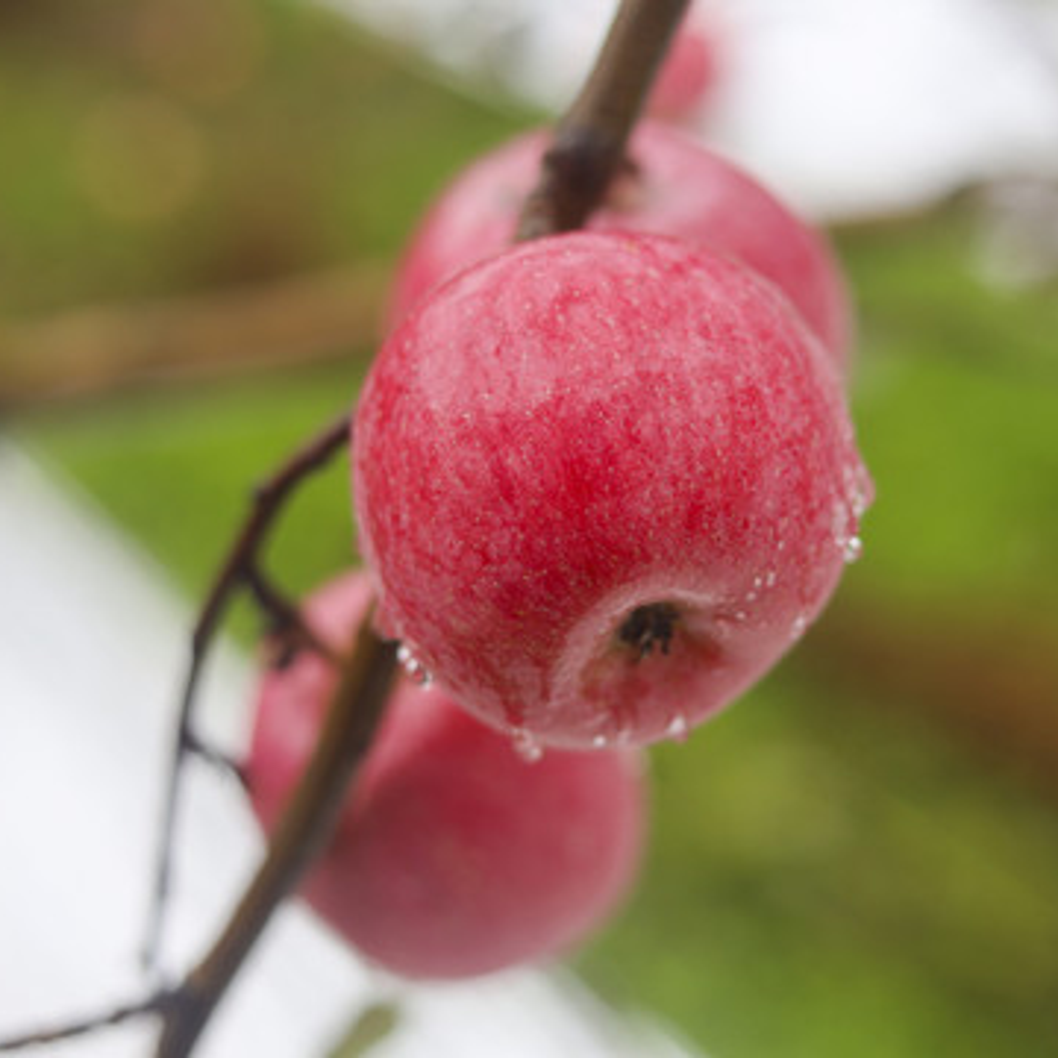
In camera coordinates, the frosted red apple located at (x=601, y=486) has a depth of 12 inches.
Relative to the camera, the thin twig located at (x=207, y=633) sits at a depth of 14 inches.
From the lens, the spot at pixel (x=518, y=333) is about 12 inches away.
